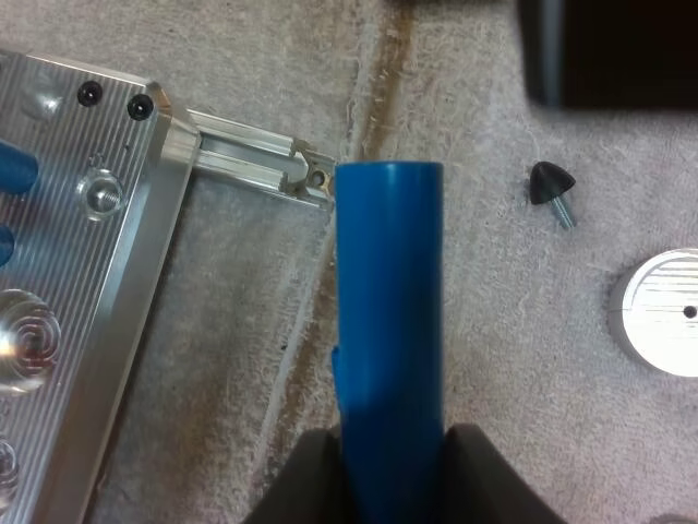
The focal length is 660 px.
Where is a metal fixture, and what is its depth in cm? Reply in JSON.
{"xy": [76, 274], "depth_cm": 25.8}
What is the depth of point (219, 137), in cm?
29.3
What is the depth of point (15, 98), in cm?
26.7
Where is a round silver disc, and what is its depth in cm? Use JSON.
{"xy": [660, 329], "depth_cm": 25.8}
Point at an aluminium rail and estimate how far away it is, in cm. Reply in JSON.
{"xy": [256, 158], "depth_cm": 29.0}
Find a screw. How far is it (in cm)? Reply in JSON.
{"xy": [551, 189], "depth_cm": 28.0}
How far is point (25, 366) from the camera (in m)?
0.259
